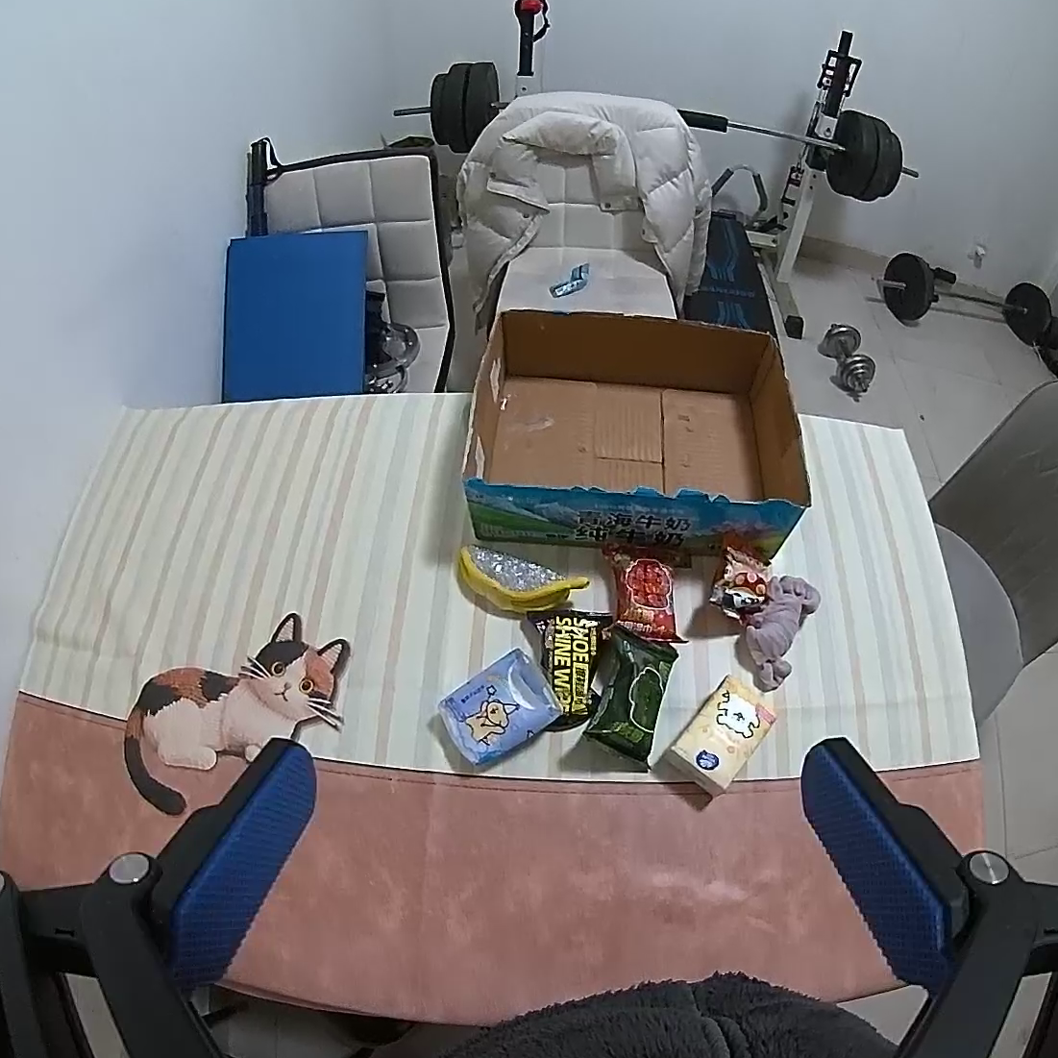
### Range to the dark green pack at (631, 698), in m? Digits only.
0.504

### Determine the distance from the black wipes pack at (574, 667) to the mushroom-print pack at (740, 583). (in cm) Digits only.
18.6

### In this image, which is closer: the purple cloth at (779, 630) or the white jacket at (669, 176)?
purple cloth

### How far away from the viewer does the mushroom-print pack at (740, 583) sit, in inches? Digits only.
22.5

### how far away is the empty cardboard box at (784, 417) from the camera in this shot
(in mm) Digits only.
602

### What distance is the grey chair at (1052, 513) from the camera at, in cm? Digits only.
78.5

